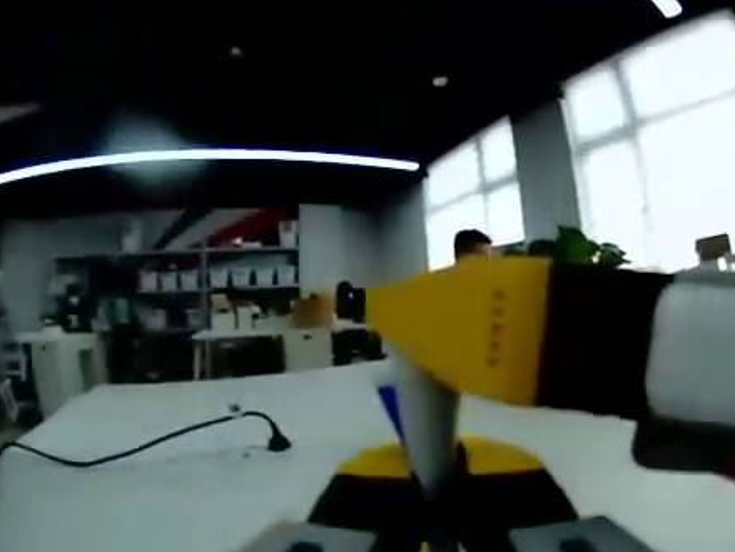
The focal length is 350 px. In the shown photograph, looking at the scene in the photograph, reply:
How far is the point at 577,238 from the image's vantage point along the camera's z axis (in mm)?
701

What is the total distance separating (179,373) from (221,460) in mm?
4705

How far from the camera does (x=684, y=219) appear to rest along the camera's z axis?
1525 millimetres

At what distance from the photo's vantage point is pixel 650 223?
1.778 metres

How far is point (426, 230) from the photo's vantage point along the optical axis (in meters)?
4.489

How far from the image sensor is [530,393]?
0.163ft

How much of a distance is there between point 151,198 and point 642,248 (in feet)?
19.725

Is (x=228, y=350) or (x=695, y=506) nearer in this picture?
(x=695, y=506)

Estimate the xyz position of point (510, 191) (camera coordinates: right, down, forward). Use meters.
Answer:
(1.340, -0.824, 3.075)

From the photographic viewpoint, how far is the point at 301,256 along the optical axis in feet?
17.013

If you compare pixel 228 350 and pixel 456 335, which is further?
pixel 228 350

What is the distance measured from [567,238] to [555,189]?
219.3 centimetres

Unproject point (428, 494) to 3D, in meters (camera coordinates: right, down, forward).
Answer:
(0.014, 0.060, 0.082)

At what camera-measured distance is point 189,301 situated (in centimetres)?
451.9

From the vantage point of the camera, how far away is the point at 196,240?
4.707 m

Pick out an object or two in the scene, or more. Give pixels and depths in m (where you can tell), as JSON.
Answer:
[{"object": "toothpaste tube", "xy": [421, 430], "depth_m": 0.081}, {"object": "black cable", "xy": [151, 444]}]

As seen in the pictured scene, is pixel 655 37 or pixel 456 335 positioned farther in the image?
pixel 655 37

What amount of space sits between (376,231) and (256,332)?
3352mm
